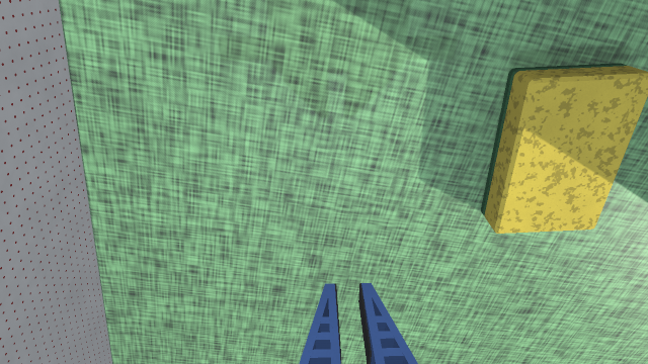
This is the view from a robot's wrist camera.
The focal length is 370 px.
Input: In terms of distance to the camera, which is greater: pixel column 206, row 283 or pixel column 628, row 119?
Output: pixel column 206, row 283
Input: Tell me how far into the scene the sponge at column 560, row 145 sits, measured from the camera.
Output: 21.4 cm
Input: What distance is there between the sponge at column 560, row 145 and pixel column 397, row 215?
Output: 11.0 cm
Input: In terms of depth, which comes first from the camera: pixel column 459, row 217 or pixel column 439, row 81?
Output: pixel column 439, row 81
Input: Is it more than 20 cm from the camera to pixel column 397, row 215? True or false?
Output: true
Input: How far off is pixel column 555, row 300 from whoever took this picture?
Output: 31.7 cm
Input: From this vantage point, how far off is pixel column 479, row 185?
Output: 25.8 cm
